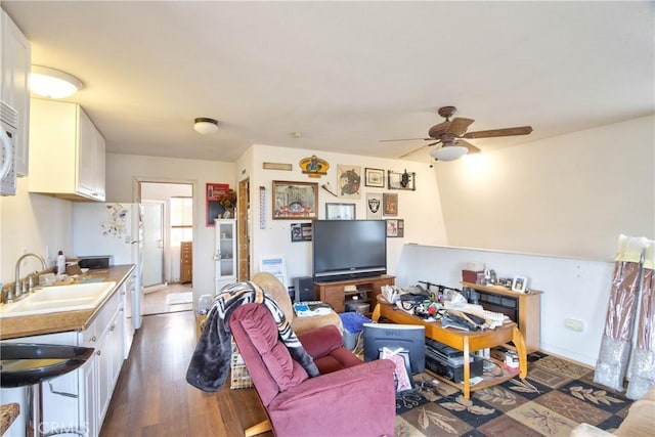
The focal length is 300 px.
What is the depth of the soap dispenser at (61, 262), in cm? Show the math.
Edges: (60, 250), (60, 274)
True size: about 23.8 cm
Apparent size = 274 - 250 = 24 px
Depth = focal length * true size / apparent size = 300 * 23.8 / 24 = 297.5 cm
